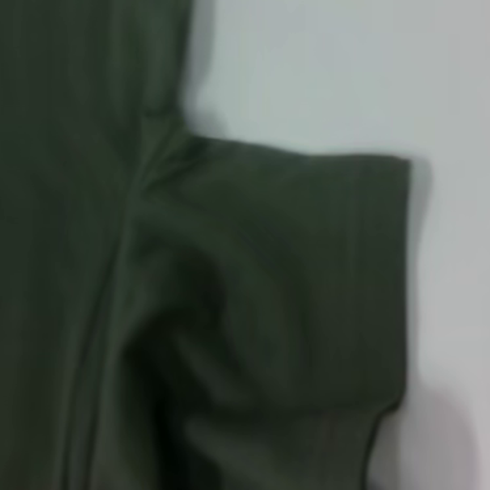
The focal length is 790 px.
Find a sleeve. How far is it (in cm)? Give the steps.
Location: (262, 304)
Edge pixels: (118, 313), (403, 319)
Span in the image = sqrt((403 - 118)**2 + (319 - 313)**2) = 285 px
Real span ~ 10.5 cm
Distance = focal length * real span / span in the image = 790 * 10.5 / 285 = 29.1 cm
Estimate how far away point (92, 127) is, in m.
0.348
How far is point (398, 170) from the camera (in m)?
0.282
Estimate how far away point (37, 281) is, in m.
0.334
